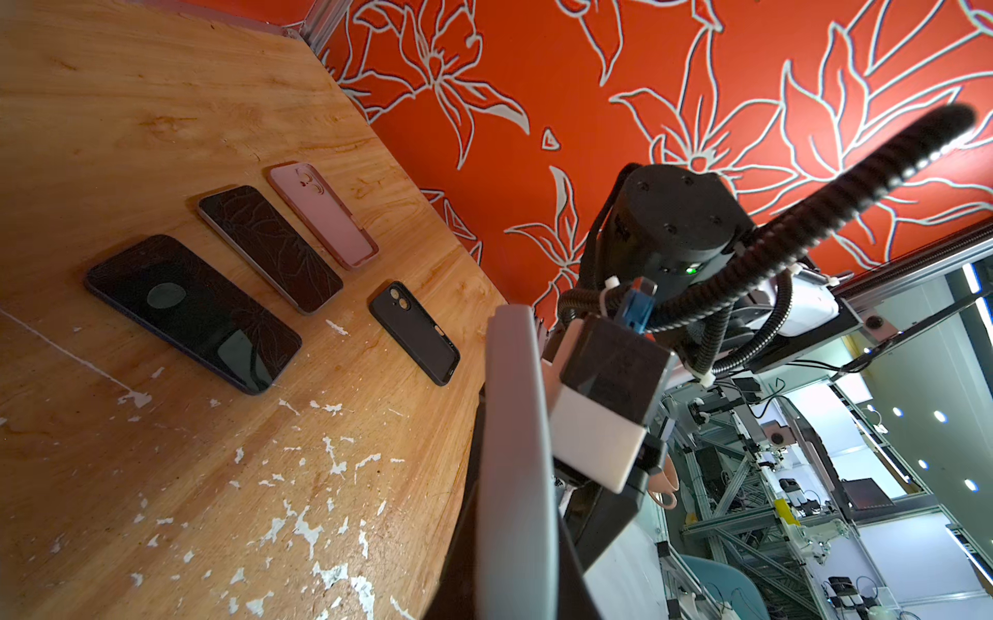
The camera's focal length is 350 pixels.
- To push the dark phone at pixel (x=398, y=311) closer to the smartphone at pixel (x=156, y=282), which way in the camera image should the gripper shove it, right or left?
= left
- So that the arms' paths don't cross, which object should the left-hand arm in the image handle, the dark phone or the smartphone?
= the smartphone
